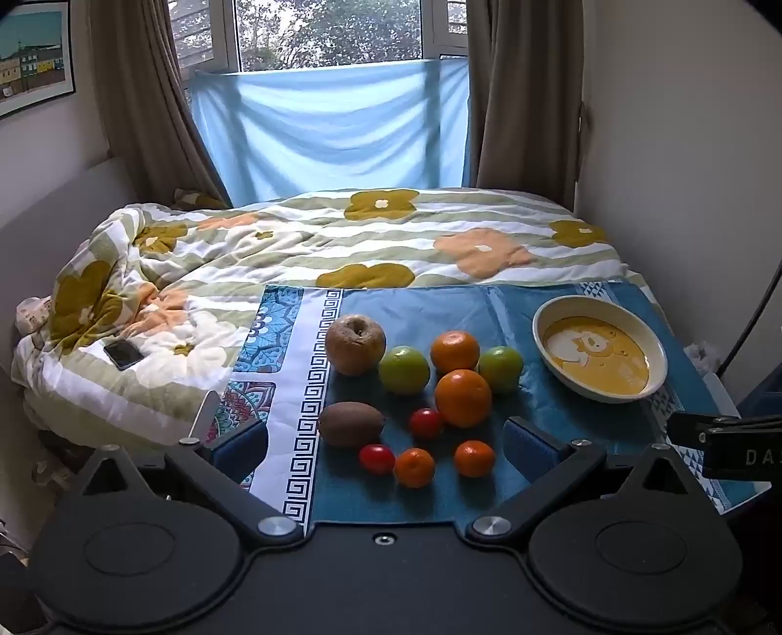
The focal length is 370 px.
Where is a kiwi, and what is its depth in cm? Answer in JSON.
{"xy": [351, 424], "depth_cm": 35.2}
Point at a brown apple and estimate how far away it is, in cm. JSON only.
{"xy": [356, 345], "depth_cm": 40.4}
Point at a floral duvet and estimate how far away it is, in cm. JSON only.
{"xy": [342, 244], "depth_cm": 112.8}
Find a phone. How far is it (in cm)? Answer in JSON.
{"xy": [123, 354], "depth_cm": 76.9}
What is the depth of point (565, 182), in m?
1.452
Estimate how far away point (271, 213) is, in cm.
130.0
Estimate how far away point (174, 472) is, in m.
0.079
